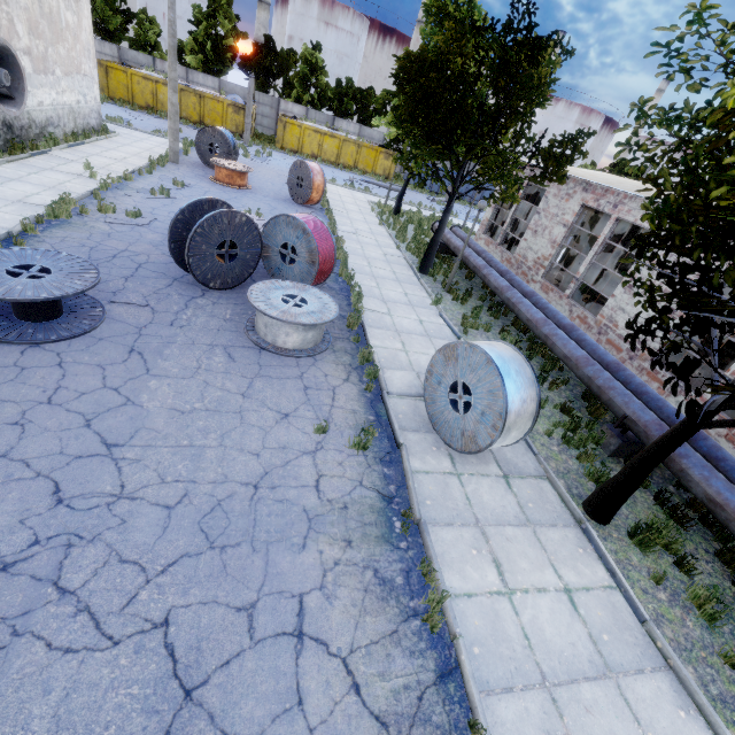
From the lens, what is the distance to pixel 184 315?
8352 mm

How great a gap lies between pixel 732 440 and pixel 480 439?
738 cm

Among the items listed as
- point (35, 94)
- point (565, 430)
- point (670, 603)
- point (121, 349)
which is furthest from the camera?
point (35, 94)

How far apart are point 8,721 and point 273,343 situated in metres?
6.31

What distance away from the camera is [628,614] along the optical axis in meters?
5.31

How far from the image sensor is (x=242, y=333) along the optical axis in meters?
8.40

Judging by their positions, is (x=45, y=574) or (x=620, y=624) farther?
(x=620, y=624)

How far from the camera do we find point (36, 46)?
14586 mm

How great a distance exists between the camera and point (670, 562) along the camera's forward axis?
634 centimetres

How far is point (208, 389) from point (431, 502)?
4.36 m

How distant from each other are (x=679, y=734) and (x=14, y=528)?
7934mm

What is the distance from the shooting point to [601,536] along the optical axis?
6375 millimetres

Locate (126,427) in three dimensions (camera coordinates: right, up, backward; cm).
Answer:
(-363, -91, -555)

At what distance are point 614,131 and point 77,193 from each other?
50.4ft

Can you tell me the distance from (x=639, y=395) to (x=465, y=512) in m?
6.02

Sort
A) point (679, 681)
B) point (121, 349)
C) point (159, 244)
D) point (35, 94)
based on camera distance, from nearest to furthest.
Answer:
point (679, 681) → point (121, 349) → point (159, 244) → point (35, 94)

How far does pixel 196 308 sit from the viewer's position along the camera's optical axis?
8727 millimetres

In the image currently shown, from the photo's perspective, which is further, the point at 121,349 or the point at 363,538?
the point at 121,349

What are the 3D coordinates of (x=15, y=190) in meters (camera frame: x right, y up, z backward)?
(-10.84, 5.46, -11.31)

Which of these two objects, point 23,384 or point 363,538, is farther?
point 23,384

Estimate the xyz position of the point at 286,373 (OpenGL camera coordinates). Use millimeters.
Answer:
(-1685, -131, -7648)

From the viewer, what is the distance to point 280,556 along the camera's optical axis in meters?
4.64

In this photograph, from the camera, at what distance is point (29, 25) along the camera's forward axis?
46.2ft
